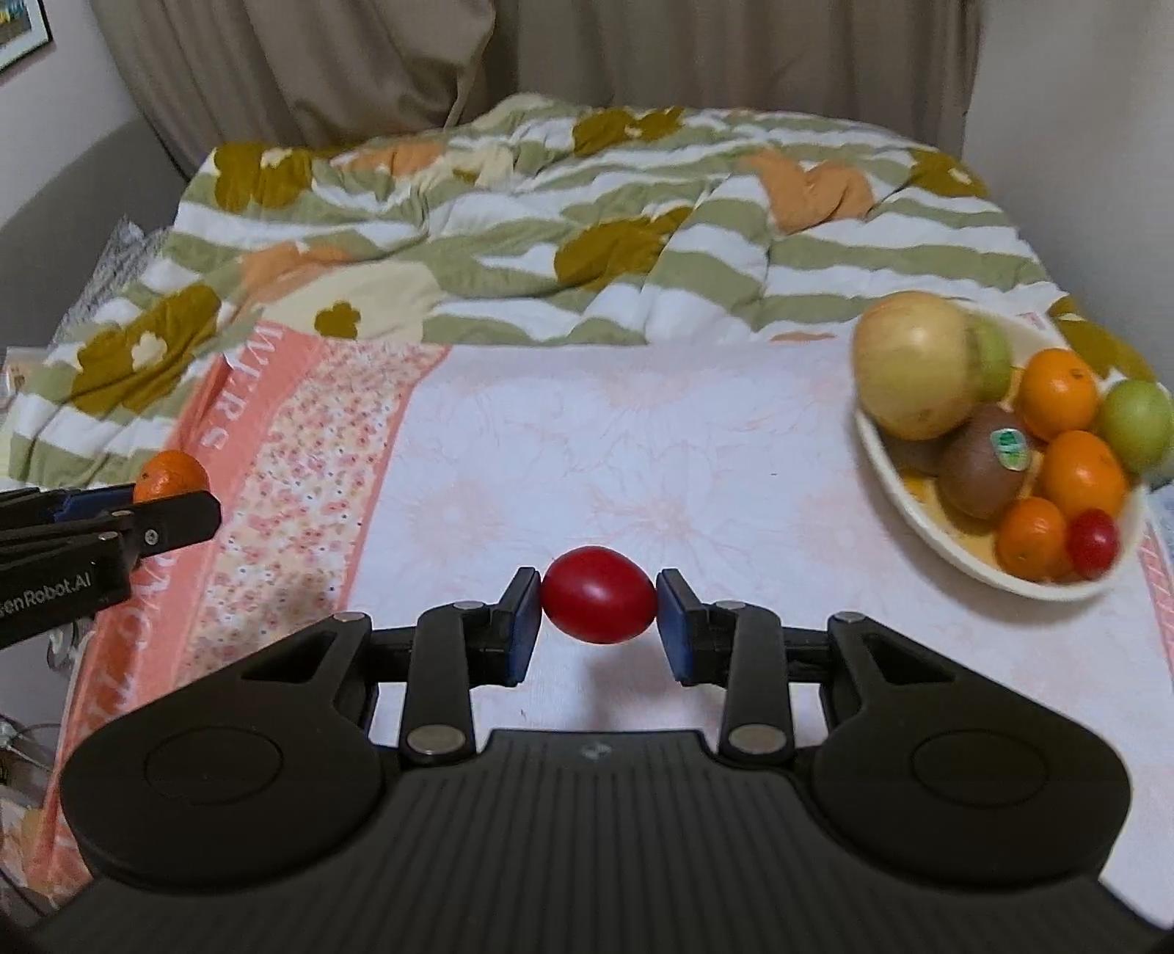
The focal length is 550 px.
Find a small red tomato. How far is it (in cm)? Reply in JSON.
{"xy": [598, 606], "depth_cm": 12.9}
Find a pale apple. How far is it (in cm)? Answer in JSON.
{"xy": [917, 365], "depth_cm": 20.2}
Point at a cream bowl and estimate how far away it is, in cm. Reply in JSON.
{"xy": [946, 547], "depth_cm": 19.5}
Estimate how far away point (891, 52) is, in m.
0.91
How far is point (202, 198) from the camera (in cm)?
79.4
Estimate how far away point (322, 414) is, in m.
0.33
